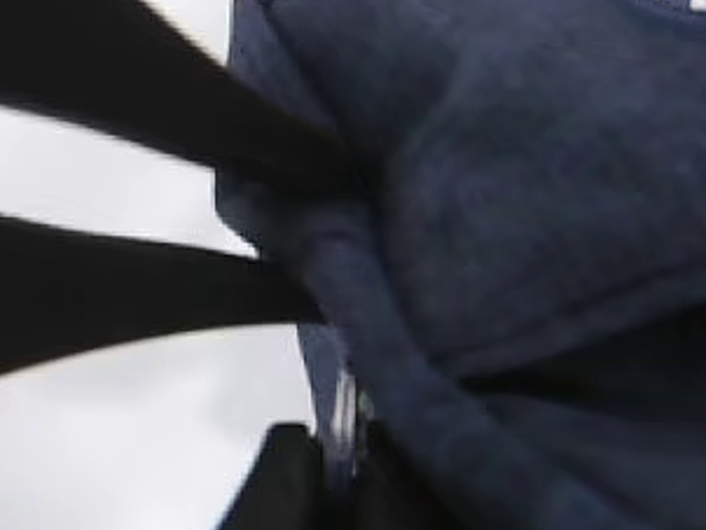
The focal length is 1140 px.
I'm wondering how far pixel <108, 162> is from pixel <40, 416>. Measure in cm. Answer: 8.5 centimetres
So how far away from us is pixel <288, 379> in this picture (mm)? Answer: 292 millimetres
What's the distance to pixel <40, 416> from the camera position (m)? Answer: 0.300 metres
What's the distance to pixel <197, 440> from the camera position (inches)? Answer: 11.4 inches
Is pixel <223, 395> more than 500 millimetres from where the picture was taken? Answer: no
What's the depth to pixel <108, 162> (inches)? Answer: 13.6 inches
